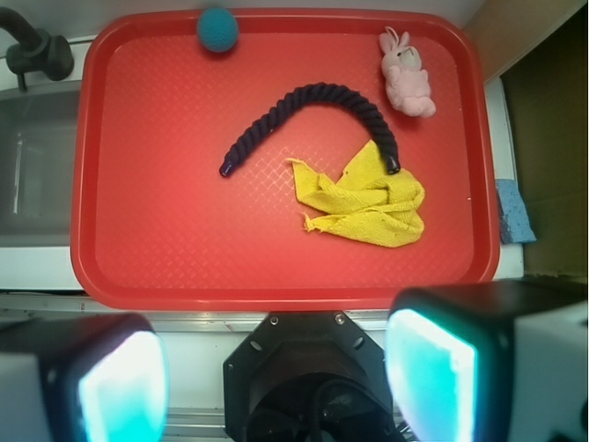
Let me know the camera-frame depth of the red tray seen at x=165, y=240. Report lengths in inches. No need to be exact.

about 12 inches

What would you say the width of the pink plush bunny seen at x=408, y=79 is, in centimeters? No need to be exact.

about 4 centimeters

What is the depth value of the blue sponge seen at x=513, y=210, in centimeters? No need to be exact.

about 30 centimeters

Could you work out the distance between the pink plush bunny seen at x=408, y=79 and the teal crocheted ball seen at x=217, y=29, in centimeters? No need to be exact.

about 19 centimeters

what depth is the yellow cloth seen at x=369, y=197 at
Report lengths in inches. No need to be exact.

about 11 inches

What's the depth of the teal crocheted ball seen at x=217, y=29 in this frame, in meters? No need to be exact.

about 0.29 meters

